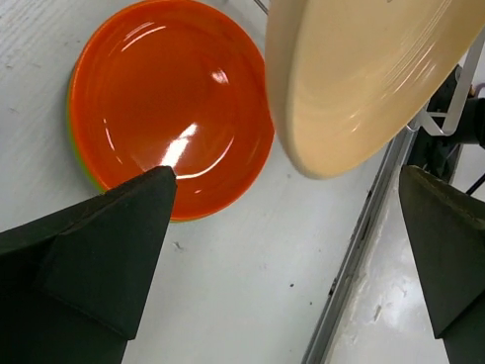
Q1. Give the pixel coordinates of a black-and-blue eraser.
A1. not visible

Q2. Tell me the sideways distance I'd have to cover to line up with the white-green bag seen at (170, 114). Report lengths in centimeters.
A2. no white-green bag in this image

